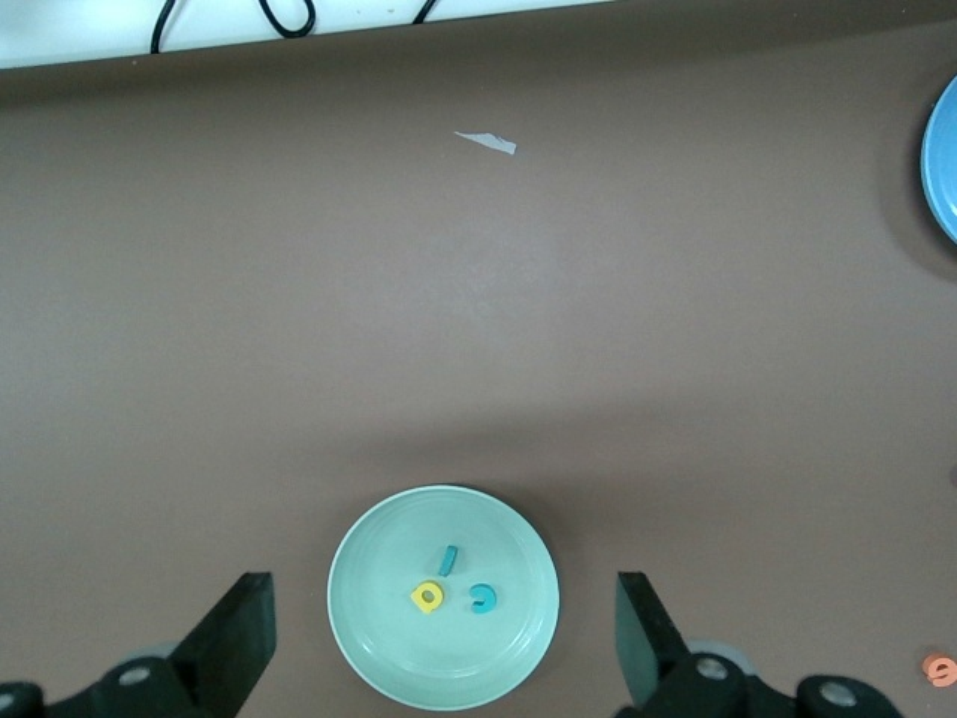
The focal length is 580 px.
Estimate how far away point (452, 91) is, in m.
0.498
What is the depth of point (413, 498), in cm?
50.4
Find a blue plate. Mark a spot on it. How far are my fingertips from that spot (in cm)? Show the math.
Where the fingertips would meet: at (446, 584), depth ~ 16.4 cm
Blue plate: at (456, 657), depth ~ 51.5 cm
Ahead = object depth - fingertip depth = 51.5 - 16.4 = 35.1 cm
Right of the fingertips ~ -1.3 cm
Down from the fingertips ~ 19.8 cm
Distance = sqrt(ahead**2 + right**2 + down**2) = sqrt(35.1**2 + (-1.3)**2 + 19.8**2) = 40.3 cm
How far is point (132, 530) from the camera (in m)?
0.522
